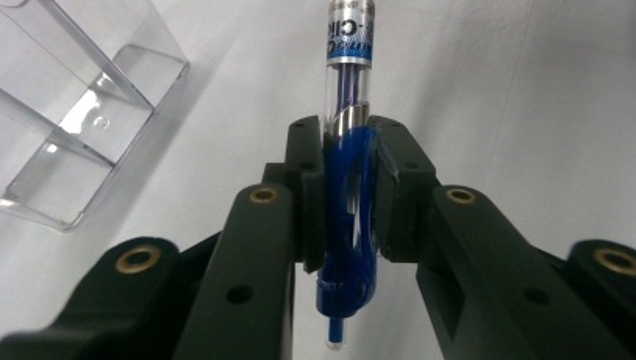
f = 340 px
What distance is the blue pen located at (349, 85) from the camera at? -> About 8.9 cm.
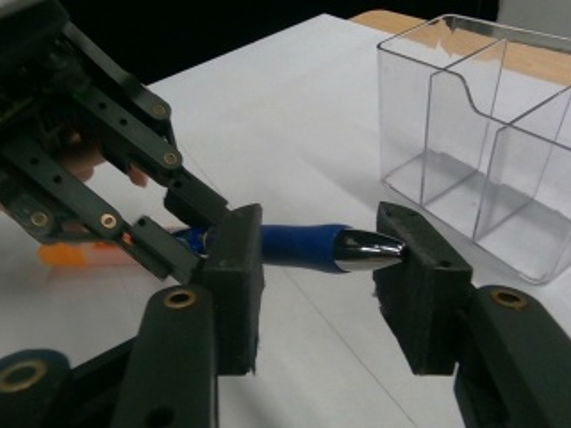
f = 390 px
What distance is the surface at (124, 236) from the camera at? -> About 14.6 cm.
